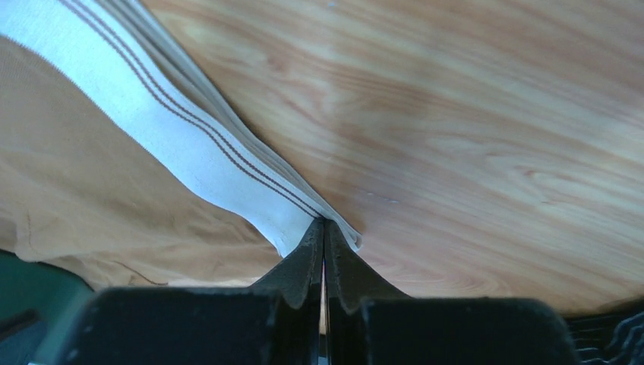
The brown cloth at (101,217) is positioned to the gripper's left.
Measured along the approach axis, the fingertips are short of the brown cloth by 2.0 centimeters.
